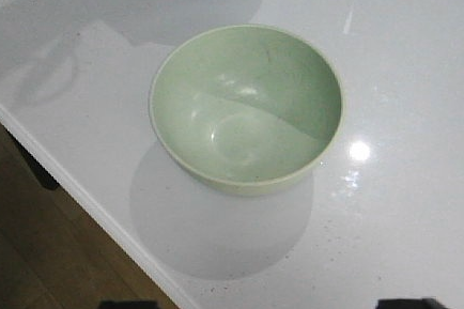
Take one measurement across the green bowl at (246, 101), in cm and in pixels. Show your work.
Physical size: about 12.4 cm
Opposite edges: (171, 54), (317, 156)
Size in the image = sqrt((317 - 171)^2 + (156 - 54)^2) = 178 px
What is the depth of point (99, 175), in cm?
39.6
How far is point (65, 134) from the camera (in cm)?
41.1
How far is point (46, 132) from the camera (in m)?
0.412
